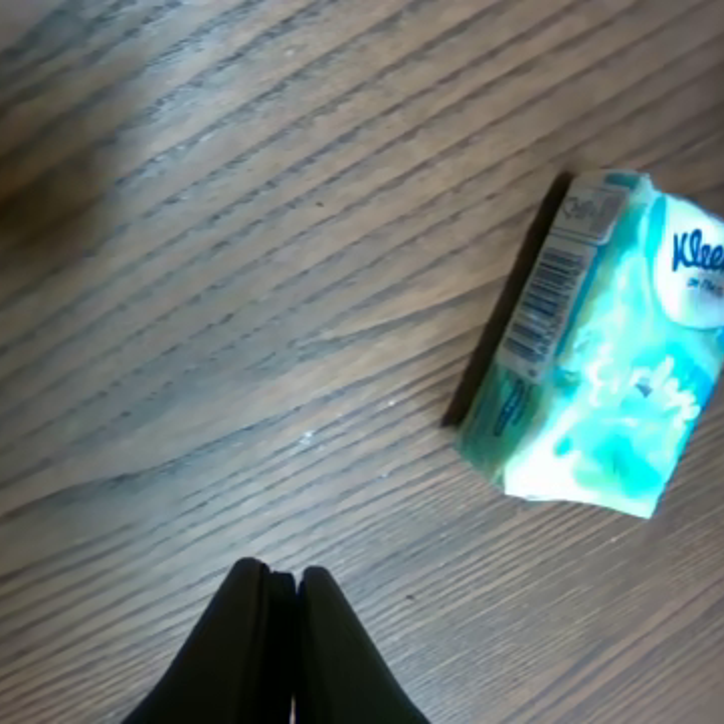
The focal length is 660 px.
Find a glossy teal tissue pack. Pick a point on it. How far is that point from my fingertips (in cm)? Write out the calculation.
Where the fingertips would meet: at (275, 595), depth: about 9.5 cm
Glossy teal tissue pack: at (610, 344), depth: about 14.7 cm
Ahead = object depth - fingertip depth = 14.7 - 9.5 = 5.2 cm
Right of the fingertips: about 7.5 cm
Down from the fingertips: about -3.8 cm
Total distance = sqrt(ahead^2 + right^2 + down^2) = sqrt(5.2^2 + 7.5^2 + (-3.8)^2) = 9.9 cm
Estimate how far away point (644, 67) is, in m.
0.150
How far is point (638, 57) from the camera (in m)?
0.148
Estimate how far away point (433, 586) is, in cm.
19.6
